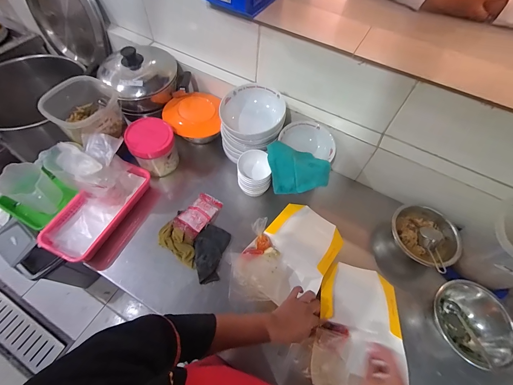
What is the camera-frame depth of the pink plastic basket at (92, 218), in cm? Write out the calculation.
Edges: (139, 167), (55, 255)
Physical span parallel to the image plane ≈ 32.0 cm
Span in pixels = √((139 − 55)² + (255 − 167)²) = 122 px
Focal length ≈ 250 px
Depth = focal length × physical span / span in pixels = 250 × 32.0 / 122 = 65.6 cm
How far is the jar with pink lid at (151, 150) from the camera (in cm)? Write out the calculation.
Edges: (154, 117), (154, 176)
Physical span parallel to the image plane ≈ 17.0 cm
Span in pixels = 176 − 117 = 59 px
Depth = focal length × physical span / span in pixels = 250 × 17.0 / 59 = 72.0 cm
